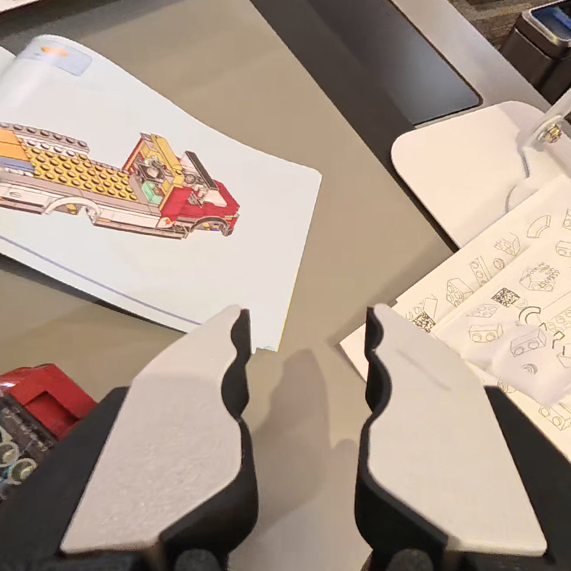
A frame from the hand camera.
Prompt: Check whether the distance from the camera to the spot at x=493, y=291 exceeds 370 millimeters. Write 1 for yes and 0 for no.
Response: 0

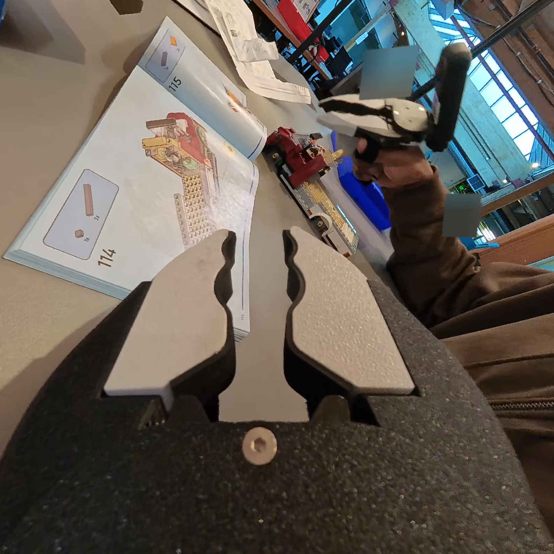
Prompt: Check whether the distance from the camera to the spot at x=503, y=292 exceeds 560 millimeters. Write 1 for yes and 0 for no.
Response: 0

